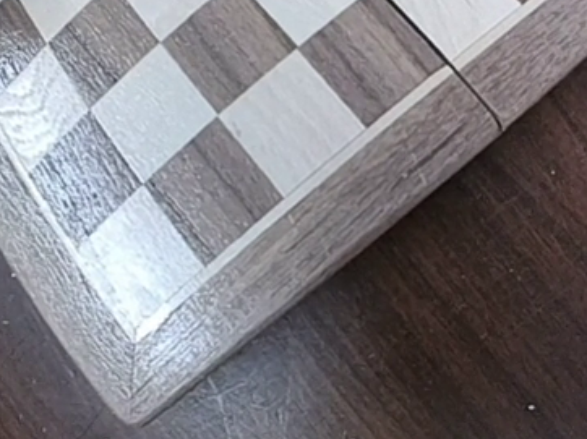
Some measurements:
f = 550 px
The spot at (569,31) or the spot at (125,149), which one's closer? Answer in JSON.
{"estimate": "spot at (569,31)"}
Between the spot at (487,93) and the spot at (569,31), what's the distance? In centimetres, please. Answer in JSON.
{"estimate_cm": 3.3}
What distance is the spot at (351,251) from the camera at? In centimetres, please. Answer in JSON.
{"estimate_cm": 14.7}
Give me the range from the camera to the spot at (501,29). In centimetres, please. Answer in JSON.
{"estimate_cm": 14.1}
